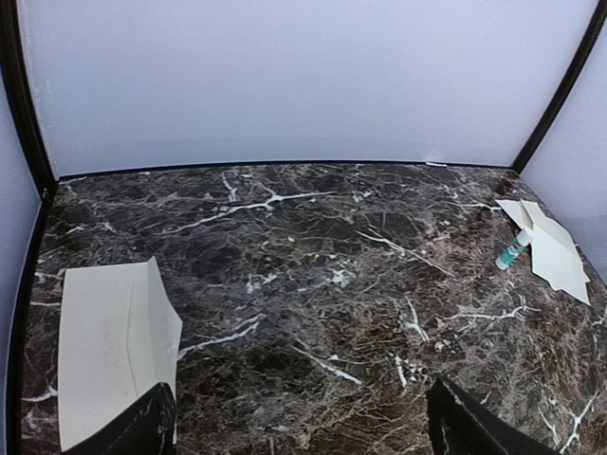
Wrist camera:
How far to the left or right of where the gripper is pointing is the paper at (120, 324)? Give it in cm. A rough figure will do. left: 19 cm
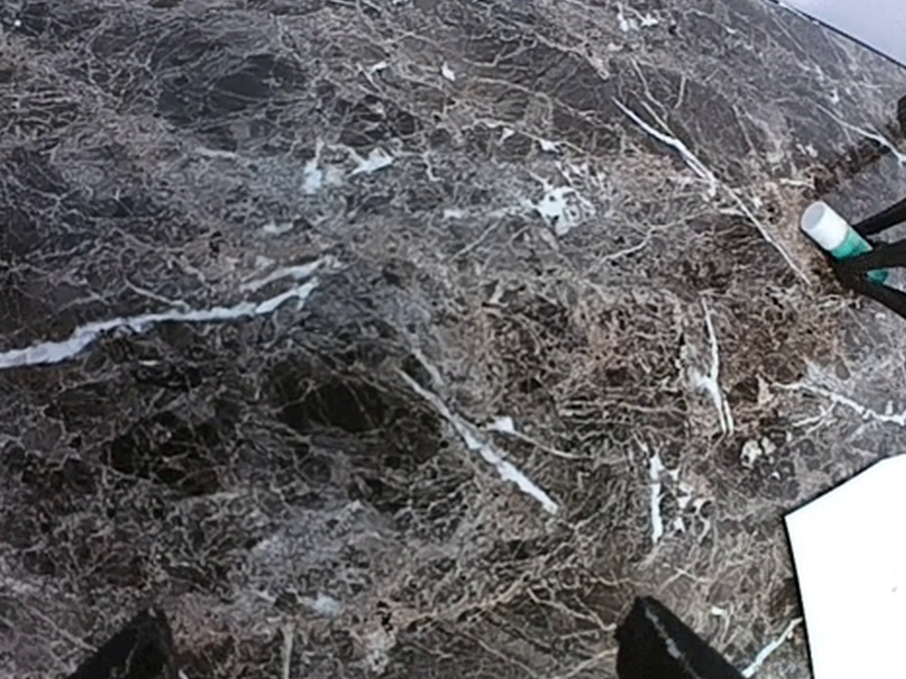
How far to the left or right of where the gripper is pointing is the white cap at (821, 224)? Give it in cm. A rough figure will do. right: 28 cm
